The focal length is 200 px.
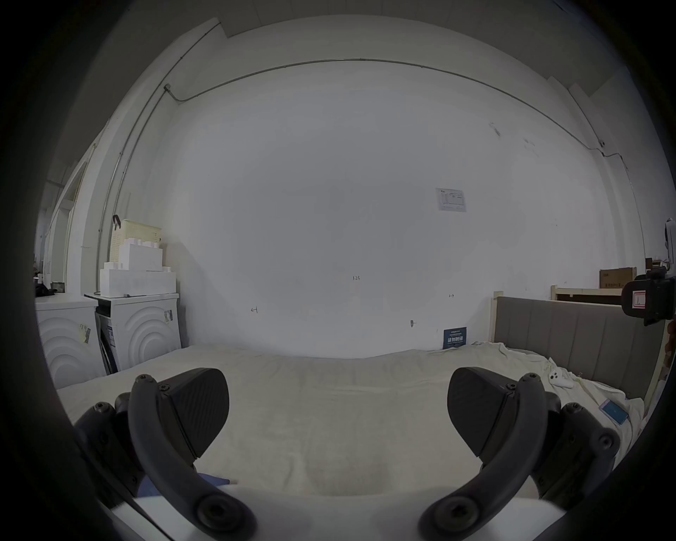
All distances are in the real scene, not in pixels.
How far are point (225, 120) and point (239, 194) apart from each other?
0.875m

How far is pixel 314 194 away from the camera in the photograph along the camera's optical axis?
46.82 inches

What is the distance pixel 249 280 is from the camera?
1.189m

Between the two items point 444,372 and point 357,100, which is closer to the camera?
point 444,372

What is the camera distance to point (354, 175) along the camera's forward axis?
118.5 cm

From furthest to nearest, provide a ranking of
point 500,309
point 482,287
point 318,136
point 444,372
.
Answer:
point 318,136 → point 482,287 → point 500,309 → point 444,372

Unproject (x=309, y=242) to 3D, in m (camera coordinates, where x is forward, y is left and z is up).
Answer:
(1.178, 0.173, 0.173)

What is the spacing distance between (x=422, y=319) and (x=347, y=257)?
0.591 meters

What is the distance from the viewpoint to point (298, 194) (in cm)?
119.4

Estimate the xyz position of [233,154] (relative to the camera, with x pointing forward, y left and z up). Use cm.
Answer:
(123.4, 81.4, 90.1)

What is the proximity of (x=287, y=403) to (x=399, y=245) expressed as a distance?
3.281ft

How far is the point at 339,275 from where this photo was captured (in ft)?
3.812

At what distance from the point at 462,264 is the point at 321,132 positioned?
1328 millimetres

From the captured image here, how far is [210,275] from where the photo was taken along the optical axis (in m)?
1.209

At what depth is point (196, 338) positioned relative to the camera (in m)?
1.191

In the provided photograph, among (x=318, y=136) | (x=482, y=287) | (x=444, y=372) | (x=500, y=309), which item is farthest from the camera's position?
(x=318, y=136)

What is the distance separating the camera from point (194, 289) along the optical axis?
3.980 feet

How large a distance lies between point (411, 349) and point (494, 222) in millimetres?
1073

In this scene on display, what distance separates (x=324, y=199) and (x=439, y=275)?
854 millimetres

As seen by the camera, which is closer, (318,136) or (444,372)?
(444,372)

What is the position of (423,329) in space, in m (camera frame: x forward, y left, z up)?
(1.122, -0.522, -0.359)

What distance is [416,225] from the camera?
1158mm

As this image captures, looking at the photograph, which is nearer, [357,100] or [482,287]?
[482,287]
